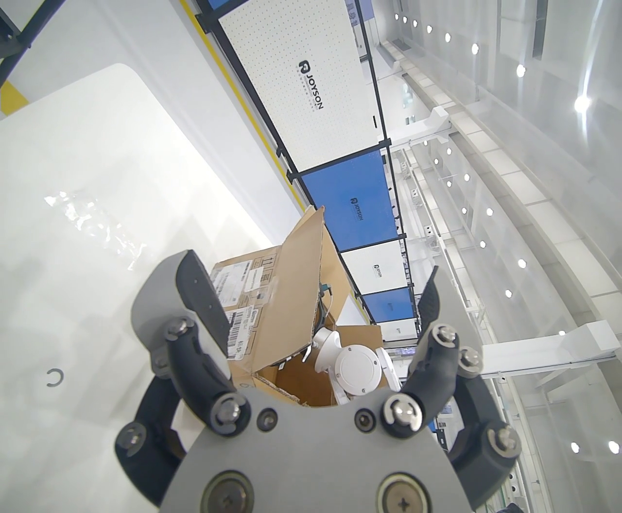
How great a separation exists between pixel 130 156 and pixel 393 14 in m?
9.643

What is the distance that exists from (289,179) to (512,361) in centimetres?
550.1

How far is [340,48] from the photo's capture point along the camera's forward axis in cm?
179.8

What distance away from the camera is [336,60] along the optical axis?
186.4 cm

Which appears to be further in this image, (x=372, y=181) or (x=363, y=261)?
(x=363, y=261)

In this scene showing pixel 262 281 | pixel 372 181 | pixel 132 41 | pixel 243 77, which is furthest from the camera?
pixel 372 181

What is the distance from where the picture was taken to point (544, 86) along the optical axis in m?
3.768

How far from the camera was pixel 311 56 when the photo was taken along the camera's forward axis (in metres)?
1.847

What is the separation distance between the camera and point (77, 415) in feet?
0.755

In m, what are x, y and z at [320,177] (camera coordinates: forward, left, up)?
(2.675, -0.033, 0.916)

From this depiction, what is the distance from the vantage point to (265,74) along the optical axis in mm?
1946

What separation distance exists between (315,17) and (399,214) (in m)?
2.184

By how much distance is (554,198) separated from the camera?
4313mm

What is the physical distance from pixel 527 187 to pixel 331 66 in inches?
203.12

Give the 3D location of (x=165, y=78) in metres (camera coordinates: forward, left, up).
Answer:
(1.238, 0.865, 1.001)

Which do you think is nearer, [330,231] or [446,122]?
[330,231]

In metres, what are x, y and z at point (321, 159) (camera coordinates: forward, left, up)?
(2.517, -0.041, 1.060)

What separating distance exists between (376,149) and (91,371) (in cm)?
264.7

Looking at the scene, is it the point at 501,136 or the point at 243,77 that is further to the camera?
the point at 501,136

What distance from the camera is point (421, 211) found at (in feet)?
22.070

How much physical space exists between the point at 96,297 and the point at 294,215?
2.404m

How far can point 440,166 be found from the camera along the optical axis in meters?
6.994

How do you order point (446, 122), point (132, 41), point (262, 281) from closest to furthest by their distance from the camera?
point (262, 281)
point (132, 41)
point (446, 122)
